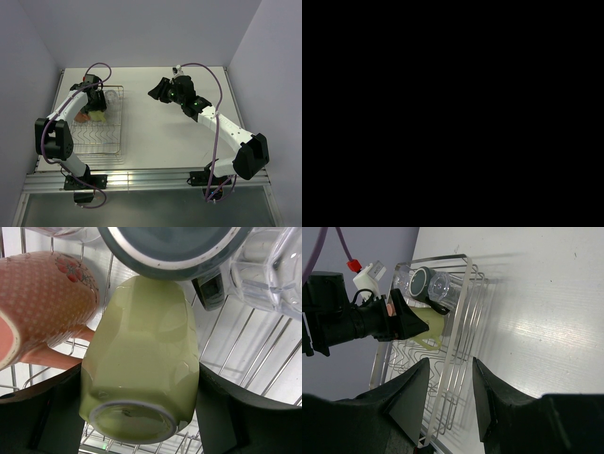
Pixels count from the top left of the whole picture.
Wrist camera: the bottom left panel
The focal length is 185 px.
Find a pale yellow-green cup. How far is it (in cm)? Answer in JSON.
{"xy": [141, 355], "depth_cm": 9.1}
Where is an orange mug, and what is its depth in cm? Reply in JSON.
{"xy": [43, 298], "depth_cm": 11.3}
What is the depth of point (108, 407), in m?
0.086
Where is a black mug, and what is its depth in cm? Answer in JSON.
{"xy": [170, 250], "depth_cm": 9.0}
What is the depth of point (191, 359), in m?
0.101
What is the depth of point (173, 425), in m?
0.091
